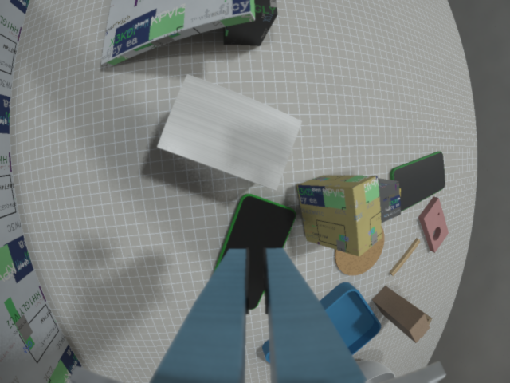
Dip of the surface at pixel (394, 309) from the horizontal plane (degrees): 90°
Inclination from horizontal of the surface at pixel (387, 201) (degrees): 0°
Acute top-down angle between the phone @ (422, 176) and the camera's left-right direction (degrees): 15°
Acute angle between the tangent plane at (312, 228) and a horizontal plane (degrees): 71°
